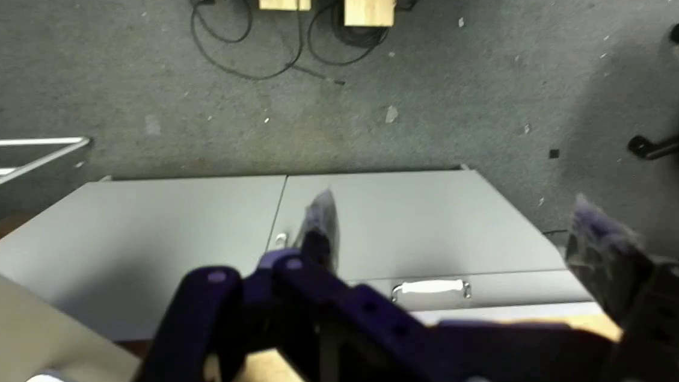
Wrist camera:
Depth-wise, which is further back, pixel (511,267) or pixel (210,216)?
pixel (210,216)
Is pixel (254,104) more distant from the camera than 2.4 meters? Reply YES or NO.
NO.
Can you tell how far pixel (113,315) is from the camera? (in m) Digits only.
0.88
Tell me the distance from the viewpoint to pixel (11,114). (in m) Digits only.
1.70
